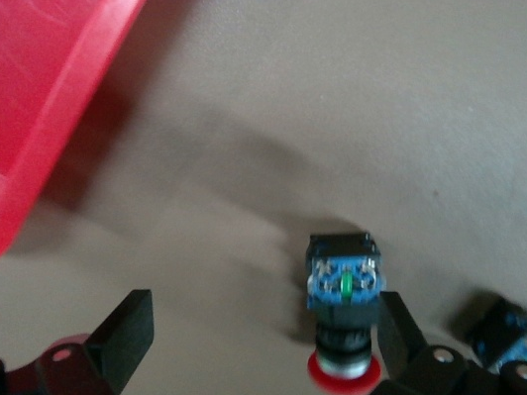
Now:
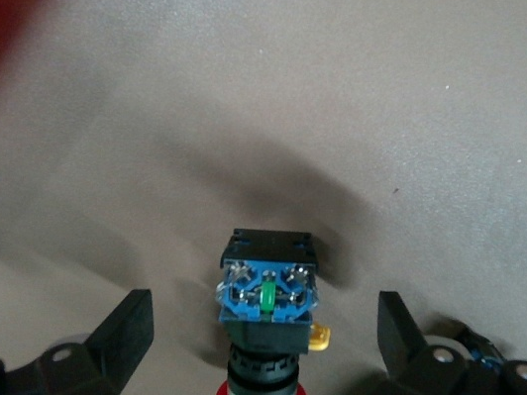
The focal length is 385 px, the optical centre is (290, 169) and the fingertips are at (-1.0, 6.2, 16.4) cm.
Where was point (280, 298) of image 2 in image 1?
[356, 286]
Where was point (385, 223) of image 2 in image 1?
[429, 219]
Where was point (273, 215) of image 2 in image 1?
[340, 220]
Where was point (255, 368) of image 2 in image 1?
[340, 340]
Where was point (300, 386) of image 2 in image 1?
[372, 353]
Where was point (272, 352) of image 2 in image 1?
[352, 328]
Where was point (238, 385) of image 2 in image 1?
[327, 353]
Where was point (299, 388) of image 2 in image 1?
[372, 354]
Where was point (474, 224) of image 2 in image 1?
[502, 214]
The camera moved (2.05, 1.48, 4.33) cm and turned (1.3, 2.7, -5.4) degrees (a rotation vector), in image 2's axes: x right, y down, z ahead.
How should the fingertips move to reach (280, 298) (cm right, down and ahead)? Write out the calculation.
In image 1: (356, 286)
Lens distortion: small
Corrected for the turn = (356, 286) rotated by (-1.3, -2.7, 5.4) degrees = (326, 300)
Parallax in x = 326 - 280 = 46 px
Pixels from centre = 326 - 290 = 36 px
Depth = (focal length * move right - pixels from centre * move ahead) / parallax = (385 * 2.05 - 36 * 4.33) / 46 = (789.25 - 155.88) / 46 = 633.37 / 46 = 13.8 cm
Right of the camera = (x - centre x) * depth / focal length = (280 - 290) * 13.8 / 385 = -0.4 cm
Down from the camera = (y - centre y) * depth / focal length = (298 - 169) * 13.8 / 385 = 4.6 cm
Offset = (right, down, depth) - fingertips = (-0.4, 4.6, 13.8) - (-1.0, 6.2, 16.4) = (0.6, -1.6, -2.6) cm
Between the fingers? maybe
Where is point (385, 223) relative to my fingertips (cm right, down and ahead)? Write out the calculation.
In image 1: (429, 219)
Lens distortion: small
Corrected for the turn = (429, 219) rotated by (-1.3, -2.7, 5.4) degrees = (404, 239)
Parallax in x = 404 - 385 = 19 px
Pixels from centre = 404 - 290 = 114 px
Depth = (focal length * move right - pixels from centre * move ahead) / parallax = (385 * 2.05 - 114 * 4.33) / 19 = (789.25 - 493.62) / 19 = 295.63 / 19 = 15.6 cm
Right of the camera = (x - centre x) * depth / focal length = (385 - 290) * 15.6 / 385 = 3.8 cm
Down from the camera = (y - centre y) * depth / focal length = (223 - 169) * 15.6 / 385 = 2.2 cm
Offset = (right, down, depth) - fingertips = (3.8, 2.2, 15.6) - (-1.0, 6.2, 16.4) = (4.8, -4.0, -0.8) cm
Between the fingers? no
